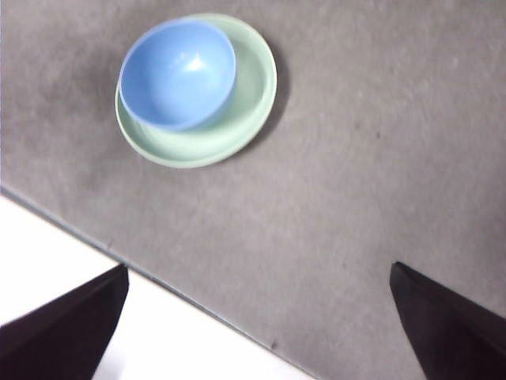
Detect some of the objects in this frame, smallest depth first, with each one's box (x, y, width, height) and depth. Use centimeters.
light green plate: [115, 13, 162, 155]; 42.1 cm
blue bowl: [119, 19, 117, 112]; 43.6 cm

